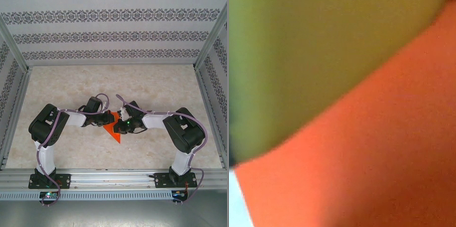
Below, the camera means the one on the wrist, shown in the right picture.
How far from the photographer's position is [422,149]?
0.239 feet

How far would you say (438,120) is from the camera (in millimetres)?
70

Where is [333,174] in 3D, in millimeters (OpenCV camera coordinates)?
(-2, 14, 87)

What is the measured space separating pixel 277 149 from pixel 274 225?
22mm

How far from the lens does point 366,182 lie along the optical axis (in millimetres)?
81

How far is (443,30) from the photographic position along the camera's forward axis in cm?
6.7

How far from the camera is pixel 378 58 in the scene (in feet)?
0.174

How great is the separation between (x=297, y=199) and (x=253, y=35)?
0.064 metres

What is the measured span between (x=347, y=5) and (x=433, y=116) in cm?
3.2

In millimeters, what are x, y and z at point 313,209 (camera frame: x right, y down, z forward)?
(-7, 23, 92)

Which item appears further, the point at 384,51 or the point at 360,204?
the point at 360,204

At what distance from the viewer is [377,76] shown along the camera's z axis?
0.249ft

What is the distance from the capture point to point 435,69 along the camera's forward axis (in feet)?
0.226

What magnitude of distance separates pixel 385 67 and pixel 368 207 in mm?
29

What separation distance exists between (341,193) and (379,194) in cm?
1.0

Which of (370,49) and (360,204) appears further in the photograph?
(360,204)

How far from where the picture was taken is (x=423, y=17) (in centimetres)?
5.8

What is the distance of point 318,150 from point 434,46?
0.035 m

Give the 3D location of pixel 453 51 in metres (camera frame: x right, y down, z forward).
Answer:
(0.018, -0.010, 0.067)

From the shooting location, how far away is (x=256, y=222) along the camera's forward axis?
0.108m
